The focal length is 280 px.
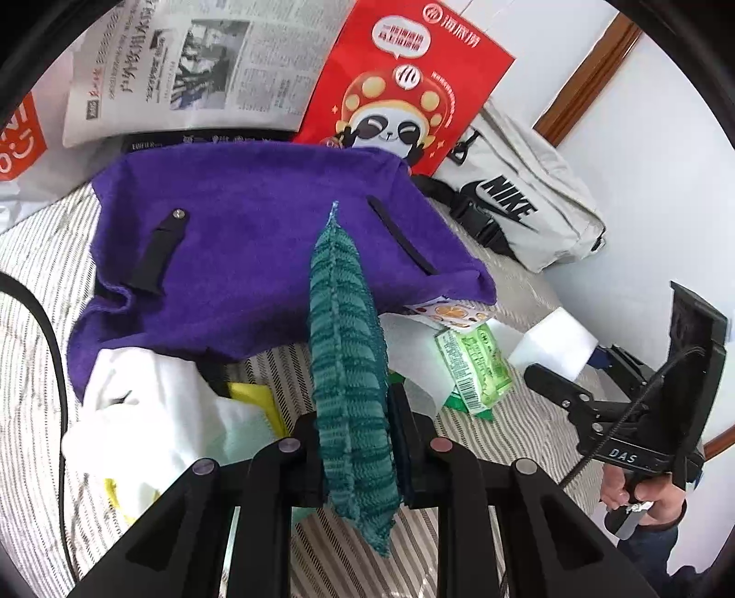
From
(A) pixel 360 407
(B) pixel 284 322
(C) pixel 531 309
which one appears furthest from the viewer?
(C) pixel 531 309

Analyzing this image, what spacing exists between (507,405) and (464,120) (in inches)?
15.03

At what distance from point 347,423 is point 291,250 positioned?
0.19 meters

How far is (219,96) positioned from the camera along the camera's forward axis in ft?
0.63

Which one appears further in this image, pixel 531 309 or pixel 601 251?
pixel 601 251

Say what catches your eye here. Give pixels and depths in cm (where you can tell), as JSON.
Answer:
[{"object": "green packet", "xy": [473, 368], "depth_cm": 20.8}, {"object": "purple towel", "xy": [257, 239], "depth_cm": 21.7}, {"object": "green striped knitted cloth", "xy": [348, 368], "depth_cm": 6.9}, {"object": "newspaper", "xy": [183, 69]}]

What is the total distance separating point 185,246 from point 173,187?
3.12 inches

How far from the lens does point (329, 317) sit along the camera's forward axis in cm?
7.2

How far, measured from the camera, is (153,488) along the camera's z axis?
7.5 centimetres

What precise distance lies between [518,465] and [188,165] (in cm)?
31.9

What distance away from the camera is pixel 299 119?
0.26 m

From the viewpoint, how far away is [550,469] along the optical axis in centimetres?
22.5

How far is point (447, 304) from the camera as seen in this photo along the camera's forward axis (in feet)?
0.83

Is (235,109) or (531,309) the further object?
(531,309)

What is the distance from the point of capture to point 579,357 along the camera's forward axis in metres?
0.16

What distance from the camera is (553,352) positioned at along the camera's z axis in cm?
16.3

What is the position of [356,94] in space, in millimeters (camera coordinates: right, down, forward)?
(-8, -263, 253)

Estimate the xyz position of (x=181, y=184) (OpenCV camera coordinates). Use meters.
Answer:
(-0.173, -0.128, 0.205)
